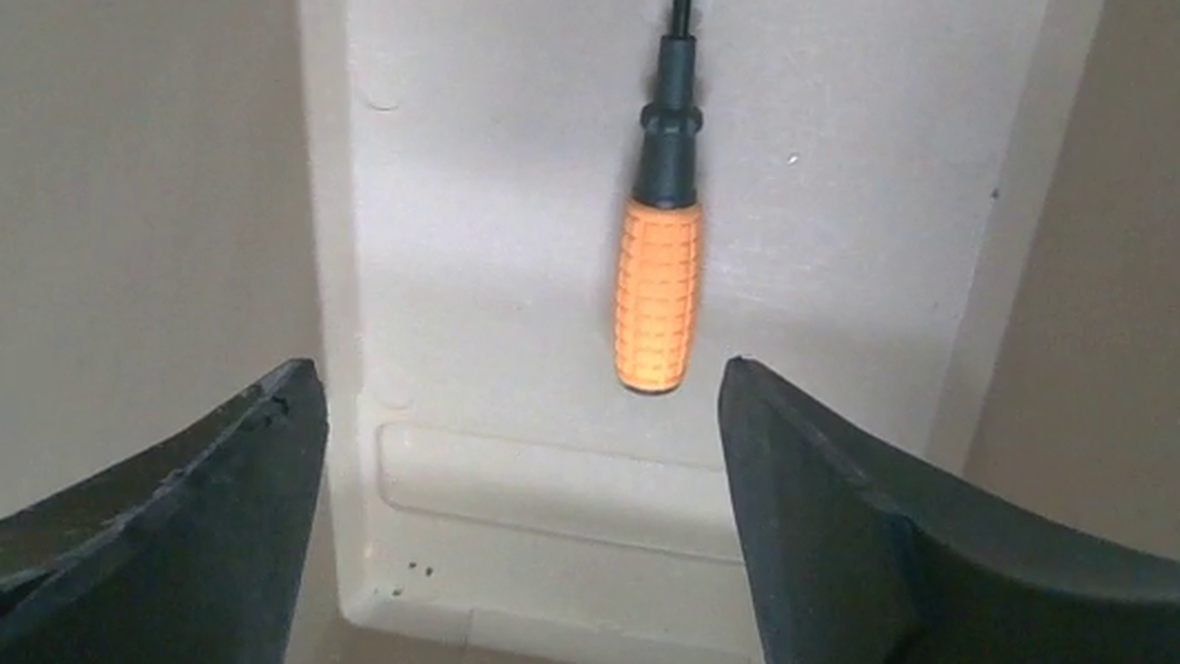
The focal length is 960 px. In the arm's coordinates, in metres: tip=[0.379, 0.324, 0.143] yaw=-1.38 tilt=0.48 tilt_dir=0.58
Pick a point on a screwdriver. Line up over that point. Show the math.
Screwdriver: pixel (658, 271)
Spot straight below the gripper: (615, 138)
Offset right in the image ≈ 0.015 m
Offset up in the image ≈ -0.030 m
Image right, in the arm's axes = (cos(yaw), sin(yaw)) = (cos(-1.38), sin(-1.38)) = (0.190, -0.982)
Image up, in the arm's axes = (-sin(yaw), cos(yaw)) = (0.982, 0.190)
Move = offset right × image right + offset up × image up = 0.015 × (0.190, -0.982) + (-0.030) × (0.982, 0.190) = (-0.027, -0.020) m
Target = tip + move = (0.379, 0.324) + (-0.027, -0.020) = (0.352, 0.304) m
Length of the move = √((-0.027)² + (-0.020)²) = 0.034 m
Lined up before moving (within 0.02 m)? 0.034 ≥ 0.02, so no
